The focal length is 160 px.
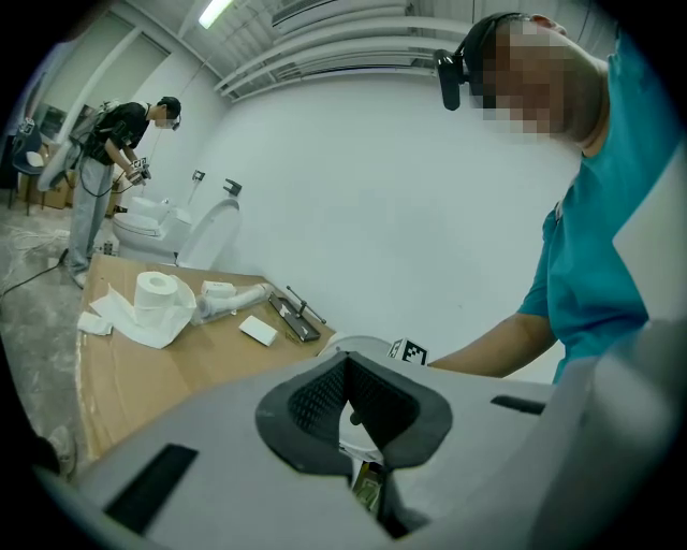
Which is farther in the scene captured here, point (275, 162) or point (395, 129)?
point (275, 162)

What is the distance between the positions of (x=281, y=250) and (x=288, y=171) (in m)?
0.593

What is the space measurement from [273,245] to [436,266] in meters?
0.905

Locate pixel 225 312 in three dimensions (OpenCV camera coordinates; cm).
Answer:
(-40.1, 13.2, 45.7)

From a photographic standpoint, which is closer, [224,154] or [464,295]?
[464,295]

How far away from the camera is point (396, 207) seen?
727 mm

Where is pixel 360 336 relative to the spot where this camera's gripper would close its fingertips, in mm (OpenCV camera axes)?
(35, 156, 394)

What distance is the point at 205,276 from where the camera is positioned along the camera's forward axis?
55.2 cm

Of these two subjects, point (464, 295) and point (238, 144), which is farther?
point (238, 144)

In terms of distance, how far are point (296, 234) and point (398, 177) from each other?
634 millimetres

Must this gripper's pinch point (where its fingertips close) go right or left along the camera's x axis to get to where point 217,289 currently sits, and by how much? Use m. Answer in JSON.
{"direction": "left", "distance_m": 0.461}

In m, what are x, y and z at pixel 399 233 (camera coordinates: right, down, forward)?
(0.243, -0.178, 0.711)

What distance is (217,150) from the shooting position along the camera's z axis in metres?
1.581

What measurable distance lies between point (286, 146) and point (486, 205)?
4.650 ft

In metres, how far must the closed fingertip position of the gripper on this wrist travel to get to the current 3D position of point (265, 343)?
0.439

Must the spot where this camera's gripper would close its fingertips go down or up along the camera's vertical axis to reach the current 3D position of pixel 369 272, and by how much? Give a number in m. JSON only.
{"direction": "up", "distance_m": 0.054}

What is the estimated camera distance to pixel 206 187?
1.474 metres

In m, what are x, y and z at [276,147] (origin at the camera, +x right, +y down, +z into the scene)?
(-0.592, -1.050, 1.099)

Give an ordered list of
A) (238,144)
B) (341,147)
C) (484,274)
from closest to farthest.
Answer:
(484,274) < (341,147) < (238,144)

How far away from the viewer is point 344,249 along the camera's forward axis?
0.789 metres

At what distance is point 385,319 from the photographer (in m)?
0.691

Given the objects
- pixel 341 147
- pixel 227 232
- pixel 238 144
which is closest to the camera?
pixel 227 232

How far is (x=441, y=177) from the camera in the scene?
2.197 feet

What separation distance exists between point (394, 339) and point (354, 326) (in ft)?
0.625

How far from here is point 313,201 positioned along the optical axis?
88.3 cm

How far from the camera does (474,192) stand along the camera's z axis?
612 mm

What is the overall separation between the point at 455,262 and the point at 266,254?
3.387 ft
